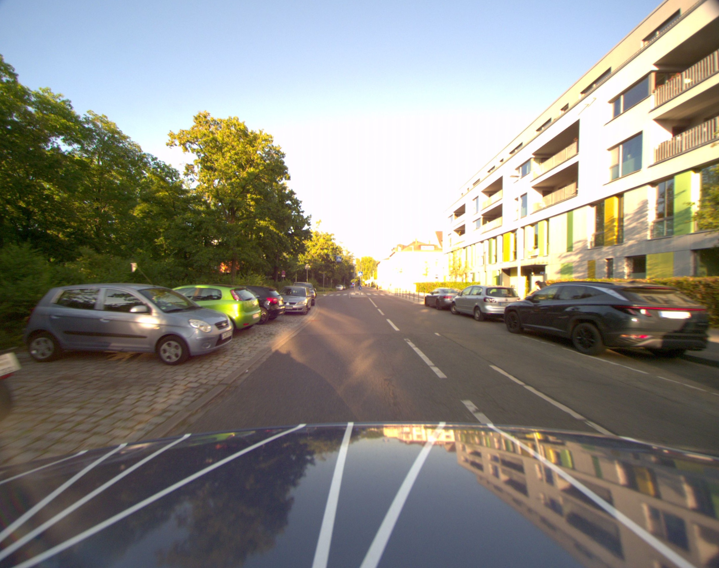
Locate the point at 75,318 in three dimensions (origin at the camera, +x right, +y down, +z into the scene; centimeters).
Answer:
(-524, 64, 482)

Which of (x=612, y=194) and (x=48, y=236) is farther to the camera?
(x=48, y=236)

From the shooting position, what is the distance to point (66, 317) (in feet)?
15.9

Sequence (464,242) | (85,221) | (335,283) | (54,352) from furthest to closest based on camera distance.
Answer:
(335,283) → (464,242) → (85,221) → (54,352)

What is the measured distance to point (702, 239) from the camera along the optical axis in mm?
12579

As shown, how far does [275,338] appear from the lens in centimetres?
846

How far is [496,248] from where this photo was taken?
31031 millimetres

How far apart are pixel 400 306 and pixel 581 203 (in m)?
14.2

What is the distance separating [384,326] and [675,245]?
15.1 m

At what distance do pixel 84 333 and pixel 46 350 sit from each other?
0.79 meters

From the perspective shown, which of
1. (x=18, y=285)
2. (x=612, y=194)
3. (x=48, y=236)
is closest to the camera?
(x=18, y=285)

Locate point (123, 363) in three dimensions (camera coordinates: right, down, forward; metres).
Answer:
(-4.84, 1.62, 5.40)

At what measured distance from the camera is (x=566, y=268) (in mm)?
20426

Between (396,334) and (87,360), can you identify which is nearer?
(87,360)

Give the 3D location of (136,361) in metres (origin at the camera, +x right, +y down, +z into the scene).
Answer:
(-4.24, 1.47, 4.98)

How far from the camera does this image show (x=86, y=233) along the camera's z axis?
19.3 meters

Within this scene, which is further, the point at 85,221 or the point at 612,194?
the point at 85,221

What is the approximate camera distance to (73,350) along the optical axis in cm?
478

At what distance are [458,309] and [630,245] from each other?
10954 mm

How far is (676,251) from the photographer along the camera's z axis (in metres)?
13.6

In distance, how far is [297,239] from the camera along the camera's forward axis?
3058 centimetres

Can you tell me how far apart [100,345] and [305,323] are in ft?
24.6

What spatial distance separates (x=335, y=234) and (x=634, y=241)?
4637cm
